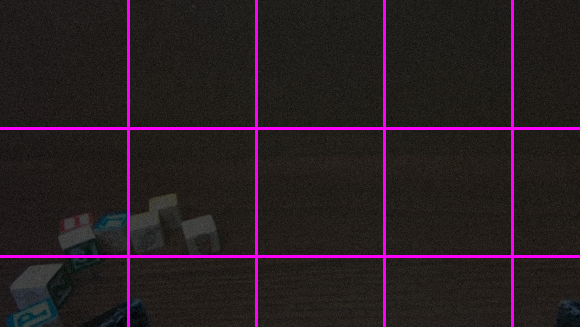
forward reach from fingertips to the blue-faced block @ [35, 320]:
16.6 cm
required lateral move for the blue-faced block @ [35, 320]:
left
